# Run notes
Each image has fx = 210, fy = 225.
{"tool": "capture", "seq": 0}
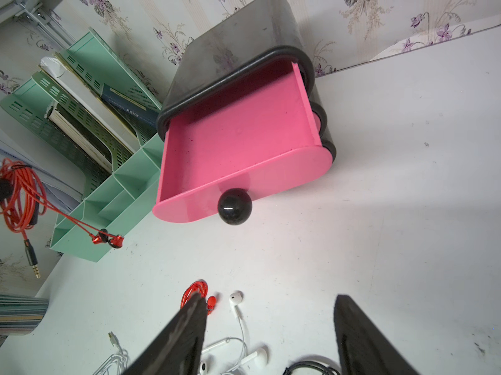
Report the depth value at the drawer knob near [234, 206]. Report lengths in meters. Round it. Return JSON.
{"value_m": 0.18}
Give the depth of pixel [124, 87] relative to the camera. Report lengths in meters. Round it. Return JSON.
{"value_m": 0.61}
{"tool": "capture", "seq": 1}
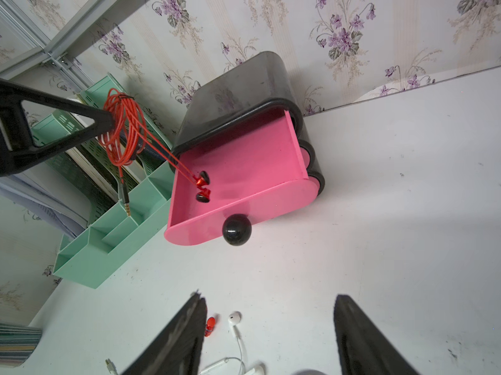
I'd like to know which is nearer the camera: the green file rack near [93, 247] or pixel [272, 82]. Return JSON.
{"value": "pixel [272, 82]"}
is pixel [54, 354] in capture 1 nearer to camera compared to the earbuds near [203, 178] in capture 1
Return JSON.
{"value": false}
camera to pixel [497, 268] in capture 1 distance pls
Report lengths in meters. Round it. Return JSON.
{"value_m": 0.20}
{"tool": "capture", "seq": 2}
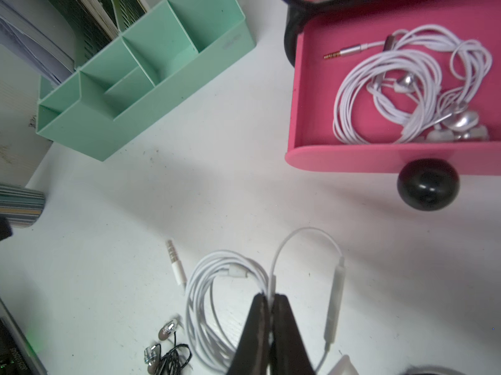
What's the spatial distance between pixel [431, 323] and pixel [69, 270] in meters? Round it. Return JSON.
{"value_m": 0.45}
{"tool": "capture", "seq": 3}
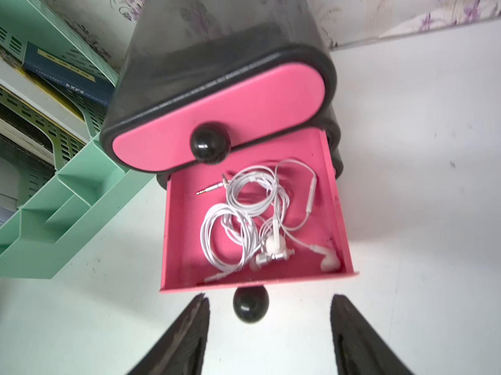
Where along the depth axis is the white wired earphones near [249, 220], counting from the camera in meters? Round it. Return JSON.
{"value_m": 0.19}
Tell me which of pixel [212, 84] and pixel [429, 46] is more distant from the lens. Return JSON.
{"value": "pixel [429, 46]"}
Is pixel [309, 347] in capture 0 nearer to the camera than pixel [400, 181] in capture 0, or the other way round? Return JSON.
{"value": "pixel [309, 347] in capture 0"}
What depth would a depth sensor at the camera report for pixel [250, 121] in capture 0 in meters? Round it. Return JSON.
{"value_m": 0.25}
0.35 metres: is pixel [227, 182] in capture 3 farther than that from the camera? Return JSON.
{"value": false}
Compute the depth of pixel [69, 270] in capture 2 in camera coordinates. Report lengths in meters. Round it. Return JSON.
{"value_m": 0.34}
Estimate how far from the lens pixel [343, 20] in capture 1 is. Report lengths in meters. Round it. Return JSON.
{"value_m": 0.41}
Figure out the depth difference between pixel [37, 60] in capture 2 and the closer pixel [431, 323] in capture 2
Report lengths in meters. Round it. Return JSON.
{"value_m": 0.15}
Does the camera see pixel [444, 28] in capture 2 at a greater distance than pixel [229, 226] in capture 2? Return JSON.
{"value": false}
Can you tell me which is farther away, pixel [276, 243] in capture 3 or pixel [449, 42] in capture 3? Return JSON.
{"value": "pixel [449, 42] in capture 3"}
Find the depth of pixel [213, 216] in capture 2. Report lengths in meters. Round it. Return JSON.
{"value_m": 0.27}
